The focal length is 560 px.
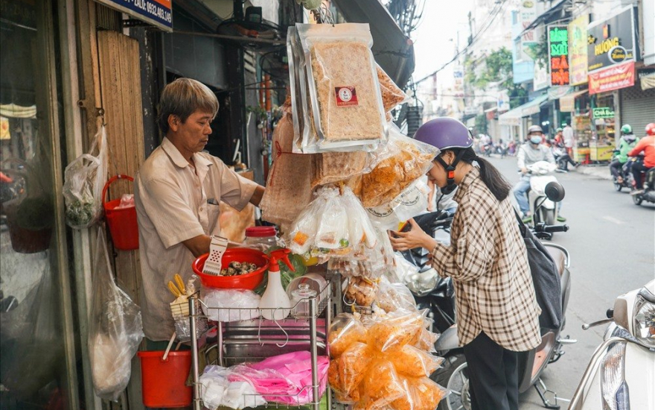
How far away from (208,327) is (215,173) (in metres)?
0.96

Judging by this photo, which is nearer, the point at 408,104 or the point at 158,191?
the point at 158,191

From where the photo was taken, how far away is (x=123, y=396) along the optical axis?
324 cm

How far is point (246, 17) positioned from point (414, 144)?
439cm

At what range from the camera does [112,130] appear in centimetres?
334

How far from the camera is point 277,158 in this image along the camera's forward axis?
226 cm

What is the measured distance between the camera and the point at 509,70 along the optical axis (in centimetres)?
3953

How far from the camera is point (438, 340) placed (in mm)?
3699

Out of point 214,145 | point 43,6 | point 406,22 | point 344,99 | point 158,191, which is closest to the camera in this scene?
point 344,99

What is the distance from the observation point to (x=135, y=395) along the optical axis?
3.32m

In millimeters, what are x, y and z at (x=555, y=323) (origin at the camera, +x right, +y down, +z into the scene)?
(1306, 675, 3197)

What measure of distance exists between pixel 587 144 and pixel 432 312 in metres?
23.6

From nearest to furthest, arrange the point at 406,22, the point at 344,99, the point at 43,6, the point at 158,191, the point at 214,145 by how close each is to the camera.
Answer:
the point at 344,99 < the point at 158,191 < the point at 43,6 < the point at 214,145 < the point at 406,22

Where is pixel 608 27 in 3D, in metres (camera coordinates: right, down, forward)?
(10.84, -6.85, 21.55)

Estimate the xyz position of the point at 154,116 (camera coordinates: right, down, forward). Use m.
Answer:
(-1.52, -0.77, 4.89)

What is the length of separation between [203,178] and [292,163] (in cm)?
81

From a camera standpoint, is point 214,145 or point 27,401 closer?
point 27,401

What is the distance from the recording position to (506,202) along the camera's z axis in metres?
2.83

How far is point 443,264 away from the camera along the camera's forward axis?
9.07 ft

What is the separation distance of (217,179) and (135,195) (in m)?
0.53

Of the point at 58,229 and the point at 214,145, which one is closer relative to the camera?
the point at 58,229

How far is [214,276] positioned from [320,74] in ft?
2.65

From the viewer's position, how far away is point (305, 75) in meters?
2.03
